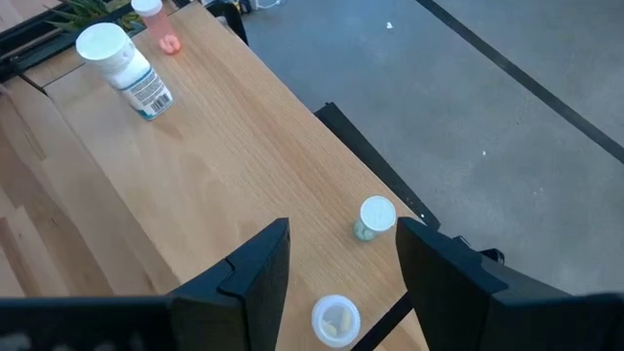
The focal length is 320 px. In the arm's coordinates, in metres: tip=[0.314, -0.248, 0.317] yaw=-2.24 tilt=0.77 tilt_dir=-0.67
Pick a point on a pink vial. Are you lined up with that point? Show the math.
Pink vial: pixel (163, 37)
Going straight down, the gripper lands at: (330, 279)
Error right in the image ≈ -0.181 m
Error up in the image ≈ 0.248 m
Image right, in the arm's axes = (cos(yaw), sin(yaw)) = (cos(-2.24), sin(-2.24)) = (-0.620, -0.784)
Image up, in the arm's axes = (-sin(yaw), cos(yaw)) = (0.784, -0.620)
Move = error right · image right + error up · image up = -0.181 · (-0.620, -0.784) + 0.248 · (0.784, -0.620) = (0.307, -0.012) m
Goal = tip + move = (0.314, -0.248) + (0.307, -0.012) = (0.621, -0.260) m
Distance to move = √(0.307² + (-0.012)²) = 0.307 m
Lined up (within 0.02 m)? 0.307 ≥ 0.02, so no
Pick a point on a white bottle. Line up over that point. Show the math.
White bottle: pixel (104, 45)
Going straight down, the gripper lands at: (330, 279)
Error right in the image ≈ -0.184 m
Error up in the image ≈ 0.171 m
Image right, in the arm's axes = (cos(yaw), sin(yaw)) = (cos(-2.24), sin(-2.24)) = (-0.620, -0.784)
Image up, in the arm's axes = (-sin(yaw), cos(yaw)) = (0.784, -0.620)
Move = error right · image right + error up · image up = -0.184 · (-0.620, -0.784) + 0.171 · (0.784, -0.620) = (0.248, 0.038) m
Goal = tip + move = (0.314, -0.248) + (0.248, 0.038) = (0.562, -0.210) m
Distance to move = √(0.248² + 0.038²) = 0.251 m
Lined up already (within 0.02 m)? 0.251 ≥ 0.02, so no
